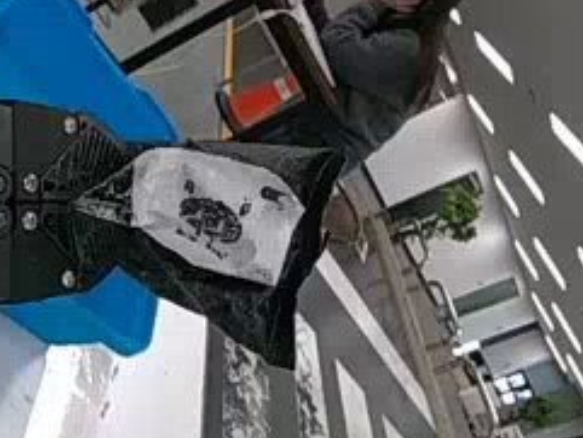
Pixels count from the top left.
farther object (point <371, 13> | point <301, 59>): point <371, 13>
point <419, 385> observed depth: 6.61 meters
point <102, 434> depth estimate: 0.43 meters
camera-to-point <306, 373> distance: 3.09 meters
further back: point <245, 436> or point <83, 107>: point <245, 436>
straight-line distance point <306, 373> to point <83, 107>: 2.74 meters
